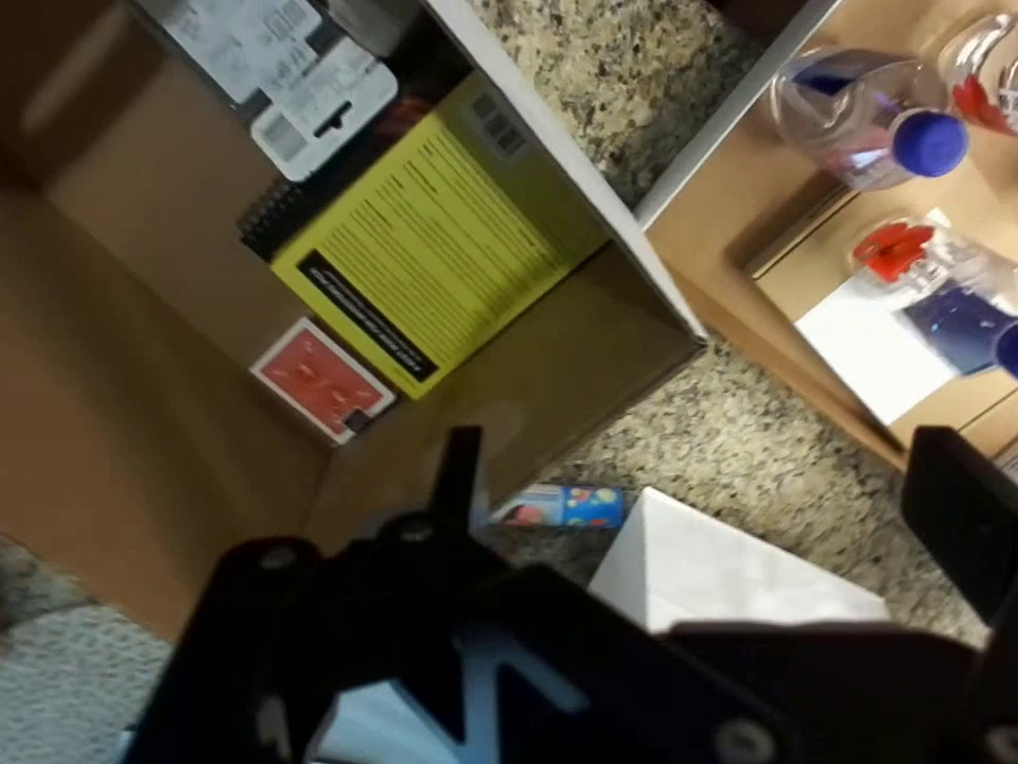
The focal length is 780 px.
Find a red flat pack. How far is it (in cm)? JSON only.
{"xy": [322, 378], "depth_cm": 58.4}
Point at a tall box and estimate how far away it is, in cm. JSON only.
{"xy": [85, 403], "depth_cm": 45.3}
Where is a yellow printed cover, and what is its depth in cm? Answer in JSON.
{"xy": [446, 235], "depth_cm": 52.5}
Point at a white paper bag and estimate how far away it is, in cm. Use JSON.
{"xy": [743, 567], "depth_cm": 62.3}
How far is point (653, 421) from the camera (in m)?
0.645
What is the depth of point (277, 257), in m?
0.533
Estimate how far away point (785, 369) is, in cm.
60.9
